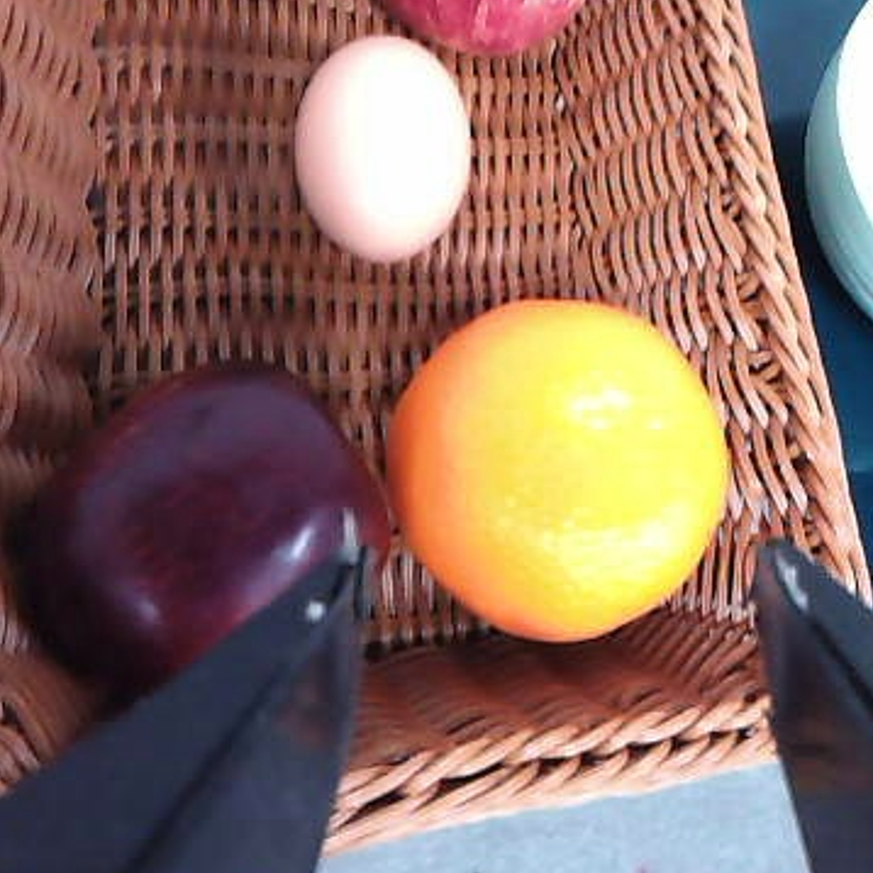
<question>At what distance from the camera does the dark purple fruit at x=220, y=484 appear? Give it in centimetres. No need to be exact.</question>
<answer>21</answer>
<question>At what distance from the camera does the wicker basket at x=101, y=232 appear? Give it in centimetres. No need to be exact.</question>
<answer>27</answer>
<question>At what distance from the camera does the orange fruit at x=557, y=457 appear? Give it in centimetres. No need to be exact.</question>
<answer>23</answer>
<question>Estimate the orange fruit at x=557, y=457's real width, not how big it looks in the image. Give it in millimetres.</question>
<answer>74</answer>
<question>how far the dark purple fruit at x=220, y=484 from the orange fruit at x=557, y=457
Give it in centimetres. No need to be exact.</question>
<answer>7</answer>
